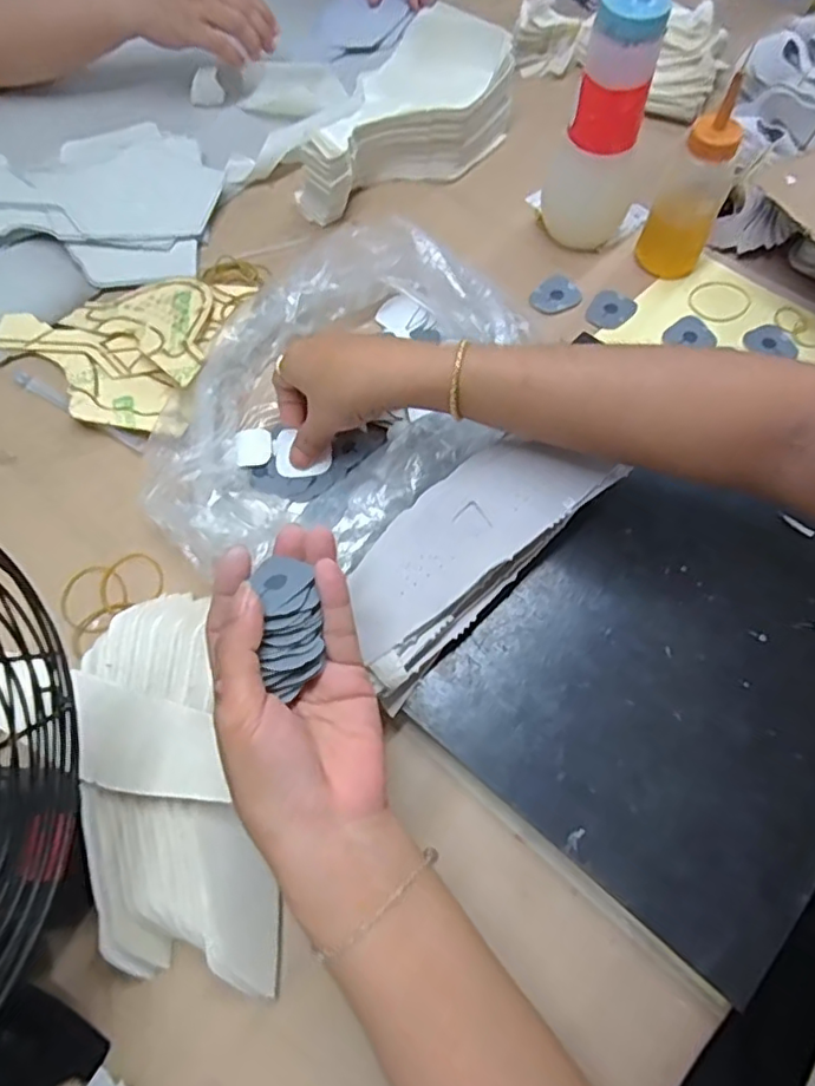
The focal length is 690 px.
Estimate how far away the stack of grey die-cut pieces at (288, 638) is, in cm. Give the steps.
Opposite edges: (275, 554), (291, 703)
True size ≈ 6.9 cm
Apparent size = √((291 - 275)² + (703 - 554)²) = 150 px
Depth = focal length · true size / apparent size = 690 · 6.9 / 150 = 31.7 cm
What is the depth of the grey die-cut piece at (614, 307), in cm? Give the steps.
Opposite edges: (587, 309), (636, 309)
True size ≈ 4.0 cm
Apparent size = 636 - 587 = 49 px
Depth = focal length · true size / apparent size = 690 · 4.0 / 49 = 56.3 cm
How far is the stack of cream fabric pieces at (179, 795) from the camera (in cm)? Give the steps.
Opposite edges: (176, 593), (232, 987)
True size ≈ 21.7 cm
Apparent size = √((232 - 176)² + (987 - 593)²) = 398 px
Depth = focal length · true size / apparent size = 690 · 21.7 / 398 = 37.6 cm
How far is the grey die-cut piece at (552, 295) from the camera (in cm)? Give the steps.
Opposite edges: (528, 299), (582, 299)
True size ≈ 4.3 cm
Apparent size = 582 - 528 = 54 px
Depth = focal length · true size / apparent size = 690 · 4.3 / 54 = 54.9 cm
